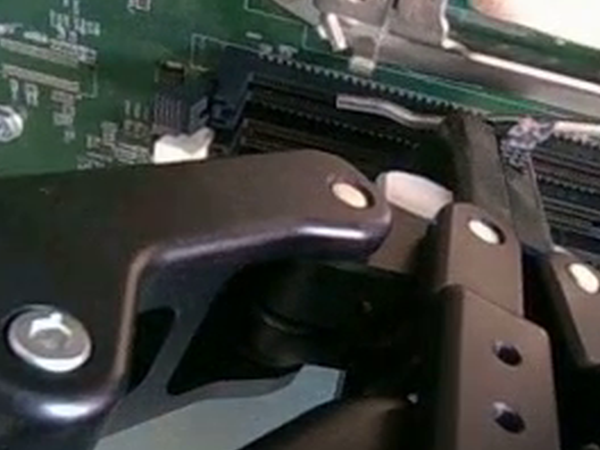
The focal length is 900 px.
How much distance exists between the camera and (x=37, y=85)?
17.8cm

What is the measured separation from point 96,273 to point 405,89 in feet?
0.288

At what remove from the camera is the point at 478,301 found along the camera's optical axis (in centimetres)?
9.8

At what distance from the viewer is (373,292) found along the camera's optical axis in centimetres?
10.7

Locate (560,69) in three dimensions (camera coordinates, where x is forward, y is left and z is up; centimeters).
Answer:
(14.5, -4.3, 2.6)

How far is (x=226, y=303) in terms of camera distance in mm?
104

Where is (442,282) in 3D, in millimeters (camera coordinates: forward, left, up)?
(102, -16, -7)

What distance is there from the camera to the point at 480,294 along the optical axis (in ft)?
0.331

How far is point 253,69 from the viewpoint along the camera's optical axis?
15.8 cm

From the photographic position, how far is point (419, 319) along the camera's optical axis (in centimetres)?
10.1

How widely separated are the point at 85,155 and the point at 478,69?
8.3 centimetres

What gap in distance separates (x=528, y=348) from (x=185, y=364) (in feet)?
0.126

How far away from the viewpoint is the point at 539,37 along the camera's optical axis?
0.464ft

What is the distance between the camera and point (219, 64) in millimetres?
159

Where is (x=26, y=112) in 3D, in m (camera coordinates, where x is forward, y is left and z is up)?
(0.183, 0.053, 0.022)

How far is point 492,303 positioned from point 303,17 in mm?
72

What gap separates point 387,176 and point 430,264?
0.023m

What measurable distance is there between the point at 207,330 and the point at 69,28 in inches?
3.36
